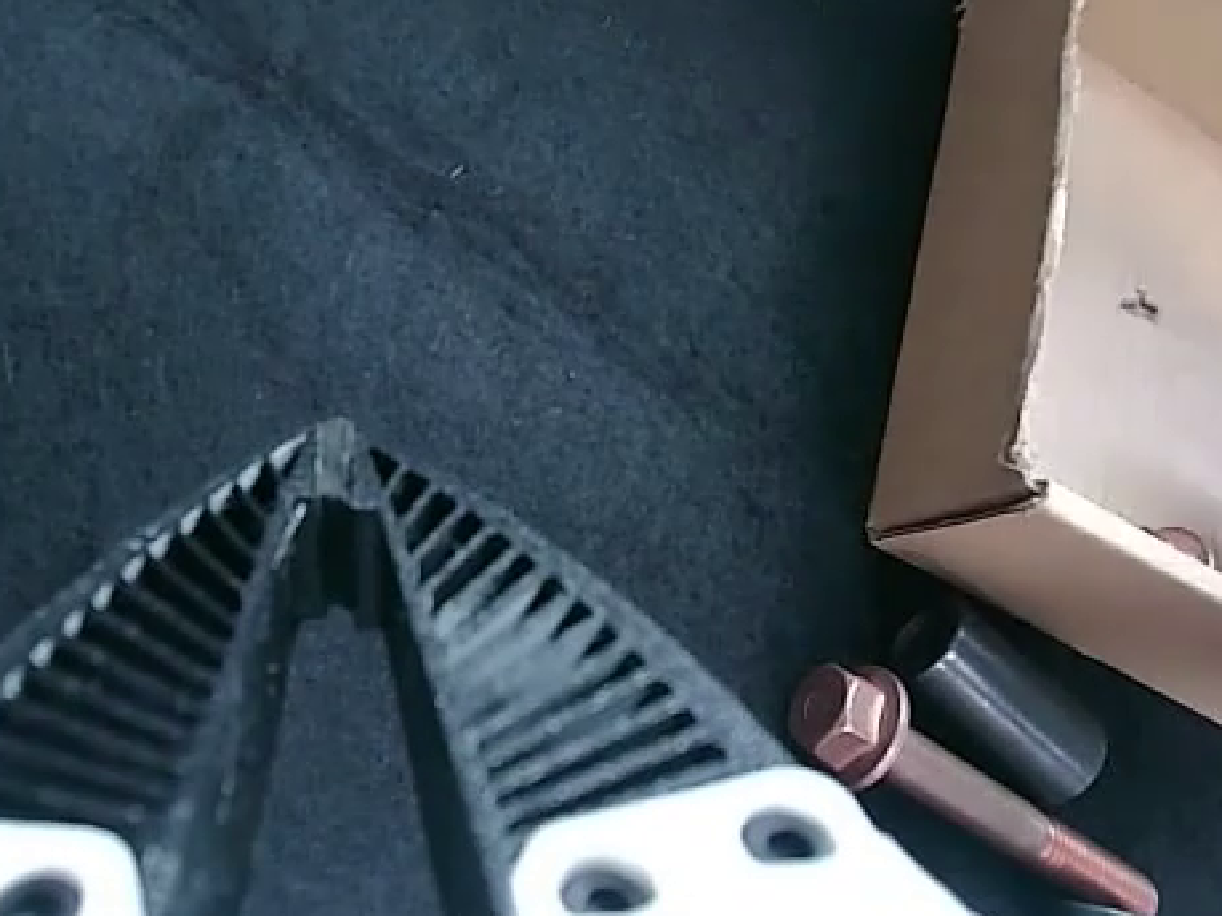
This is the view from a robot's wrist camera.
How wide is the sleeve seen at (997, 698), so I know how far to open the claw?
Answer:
~0.019 m
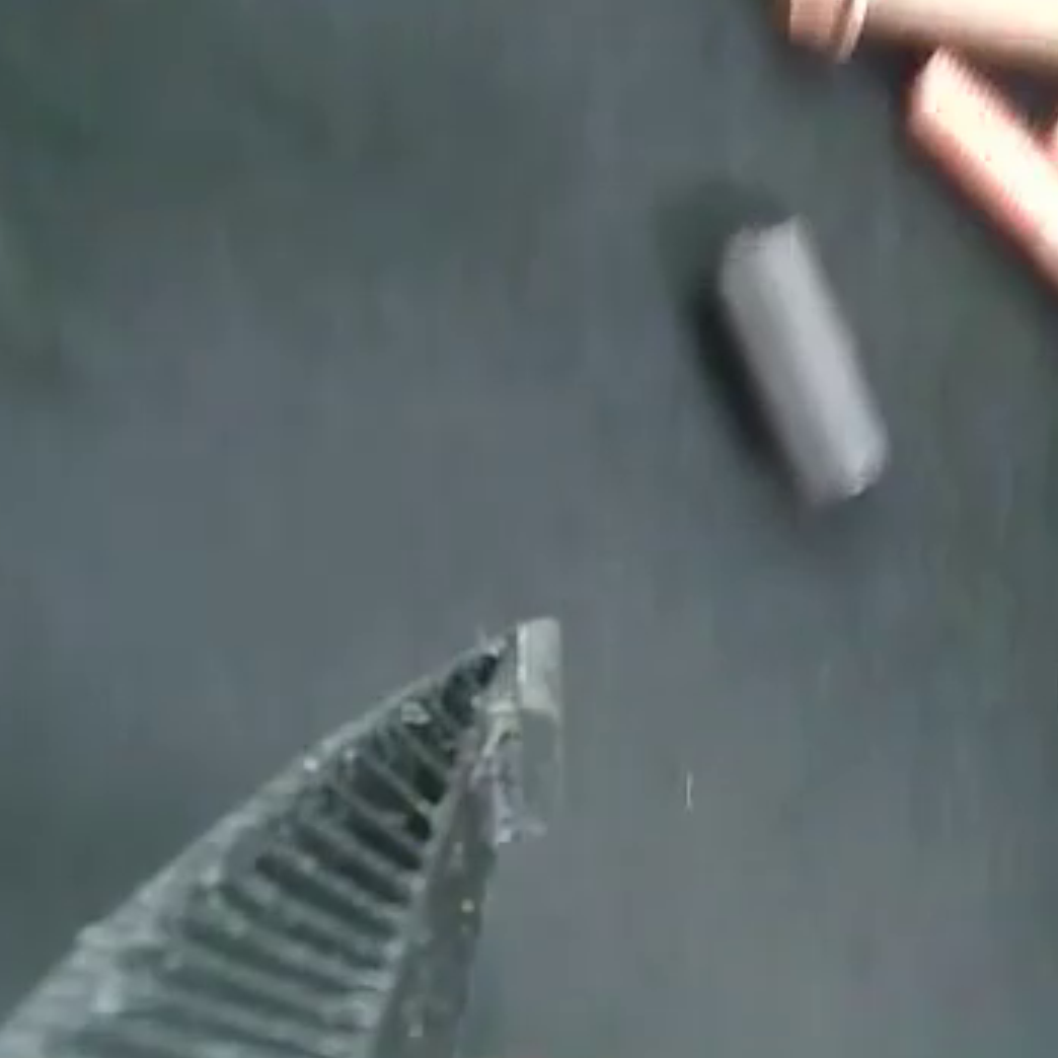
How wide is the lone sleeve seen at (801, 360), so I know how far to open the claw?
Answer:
~0.015 m
